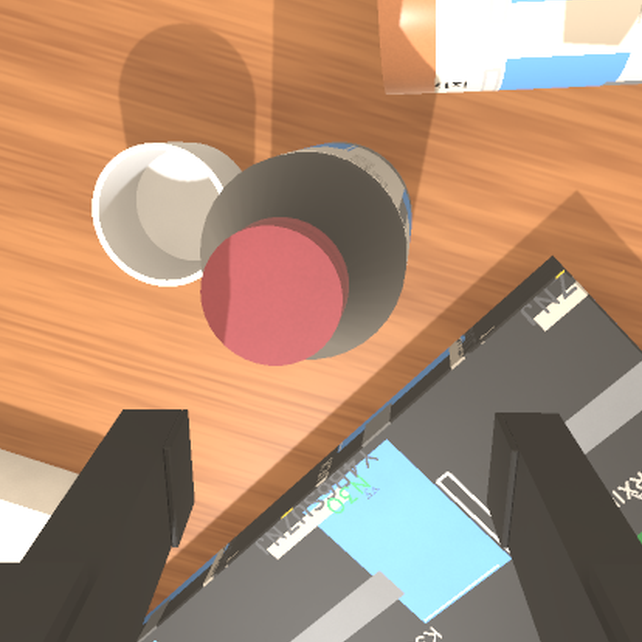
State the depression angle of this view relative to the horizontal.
72°
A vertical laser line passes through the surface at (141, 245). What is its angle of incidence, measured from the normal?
88°
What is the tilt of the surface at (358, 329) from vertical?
29°
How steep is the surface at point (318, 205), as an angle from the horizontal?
61°
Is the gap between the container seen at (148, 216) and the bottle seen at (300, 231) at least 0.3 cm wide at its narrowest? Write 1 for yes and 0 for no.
1
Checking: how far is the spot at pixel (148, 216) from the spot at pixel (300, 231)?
14.5 cm
